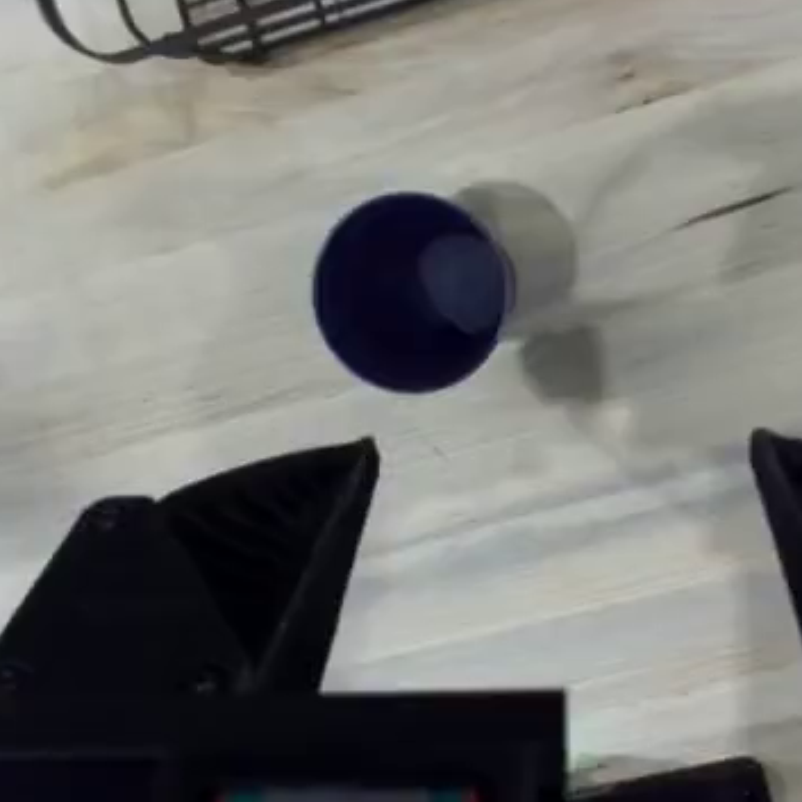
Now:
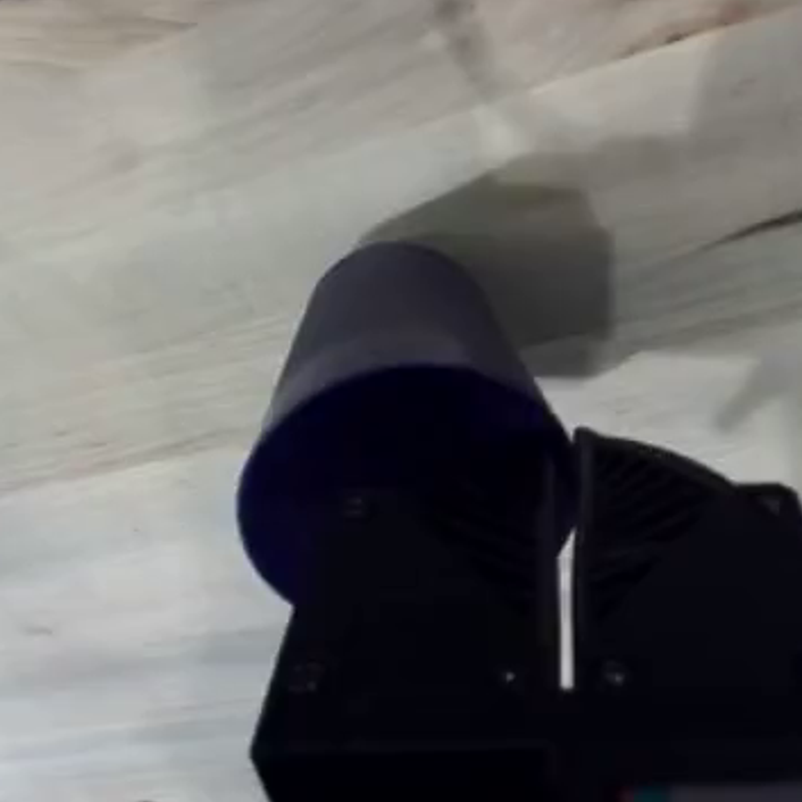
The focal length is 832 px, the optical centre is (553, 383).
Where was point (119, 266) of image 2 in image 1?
[271, 249]
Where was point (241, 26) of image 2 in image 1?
[389, 92]
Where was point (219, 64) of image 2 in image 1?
[370, 114]
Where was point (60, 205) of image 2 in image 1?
[241, 205]
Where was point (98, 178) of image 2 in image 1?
[273, 186]
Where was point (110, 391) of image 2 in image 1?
[237, 349]
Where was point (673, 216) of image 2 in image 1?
[647, 211]
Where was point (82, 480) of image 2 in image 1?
[194, 430]
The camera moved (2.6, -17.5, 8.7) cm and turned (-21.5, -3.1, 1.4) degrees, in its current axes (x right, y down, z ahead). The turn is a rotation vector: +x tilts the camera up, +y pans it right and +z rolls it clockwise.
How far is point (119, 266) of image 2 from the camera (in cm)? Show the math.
Match in image 1: (271, 249)
Lens distortion: small
Corrected for the turn = (271, 249) rotated by (21.5, 3.1, -1.4) degrees = (277, -96)
Disparity in y = -96 - 266 = -362 px
Pixels from centre = -96 - 383 = -479 px
Depth = (focal length × move down - pixels from centre × move ahead) / disparity = (832 × (-17.5) - (-479) × 8.7) / (-362) = (-14560 - (-4167.3)) / (-362) = -10392.7 / (-362) = 28.7 cm
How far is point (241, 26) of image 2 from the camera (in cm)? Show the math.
Match in image 1: (389, 92)
Lens distortion: small
Corrected for the turn = (389, 92) rotated by (21.5, 3.1, -1.4) degrees = (389, -323)
Disparity in y = -323 - 26 = -349 px
Pixels from centre = -323 - 383 = -706 px
Depth = (focal length × move down - pixels from centre × move ahead) / disparity = (832 × (-17.5) - (-706) × 8.7) / (-349) = (-14560 - (-6142.2)) / (-349) = -8417.8 / (-349) = 24.1 cm
